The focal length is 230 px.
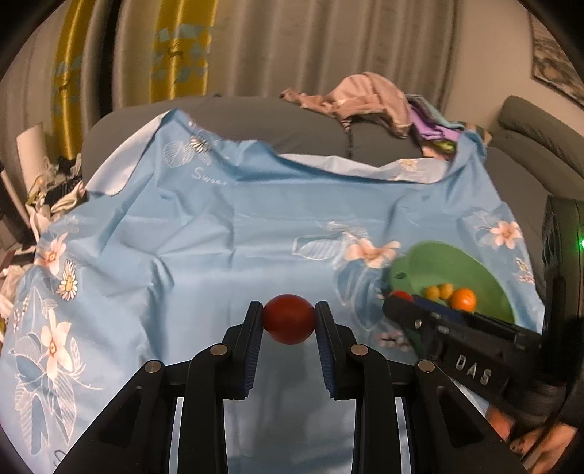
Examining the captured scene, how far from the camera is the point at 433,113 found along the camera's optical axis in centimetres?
49.4

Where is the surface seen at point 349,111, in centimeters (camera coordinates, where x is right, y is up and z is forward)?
(15.9, 37.6, 51.3)

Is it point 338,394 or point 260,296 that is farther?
point 260,296

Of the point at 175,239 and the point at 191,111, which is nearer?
the point at 175,239

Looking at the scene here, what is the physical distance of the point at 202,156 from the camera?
18.34 inches

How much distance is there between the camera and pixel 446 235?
18.61 inches

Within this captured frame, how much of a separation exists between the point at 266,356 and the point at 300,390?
52 mm

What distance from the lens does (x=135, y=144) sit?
389 millimetres

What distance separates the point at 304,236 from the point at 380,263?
131mm

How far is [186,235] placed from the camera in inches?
12.03

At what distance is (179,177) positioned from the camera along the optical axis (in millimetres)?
437

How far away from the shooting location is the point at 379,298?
0.25 meters

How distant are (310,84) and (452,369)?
1.07m

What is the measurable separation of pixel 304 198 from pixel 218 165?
8.58 inches

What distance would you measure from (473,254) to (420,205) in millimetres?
193

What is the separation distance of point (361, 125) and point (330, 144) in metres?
0.13

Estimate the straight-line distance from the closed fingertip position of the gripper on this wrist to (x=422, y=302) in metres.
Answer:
0.12

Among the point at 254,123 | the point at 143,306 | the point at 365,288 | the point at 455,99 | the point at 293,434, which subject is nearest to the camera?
the point at 293,434

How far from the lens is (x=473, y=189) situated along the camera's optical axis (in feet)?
1.80

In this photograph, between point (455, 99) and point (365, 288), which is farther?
point (455, 99)

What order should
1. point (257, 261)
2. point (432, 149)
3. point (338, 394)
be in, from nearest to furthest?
point (338, 394) < point (257, 261) < point (432, 149)

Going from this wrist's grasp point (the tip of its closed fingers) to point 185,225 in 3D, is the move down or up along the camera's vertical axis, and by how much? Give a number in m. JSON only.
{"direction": "up", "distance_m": 0.072}

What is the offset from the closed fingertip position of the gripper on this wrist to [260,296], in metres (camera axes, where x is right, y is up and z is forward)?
(-0.037, -0.023, 0.145)

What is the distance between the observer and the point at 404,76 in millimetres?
845

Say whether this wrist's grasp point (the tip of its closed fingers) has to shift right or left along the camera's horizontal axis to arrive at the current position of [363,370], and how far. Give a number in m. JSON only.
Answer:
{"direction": "right", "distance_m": 0.025}

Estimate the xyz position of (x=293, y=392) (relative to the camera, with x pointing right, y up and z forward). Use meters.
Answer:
(0.003, -0.140, 0.189)

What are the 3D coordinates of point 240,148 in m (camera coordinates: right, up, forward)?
(-0.111, 0.226, 0.456)
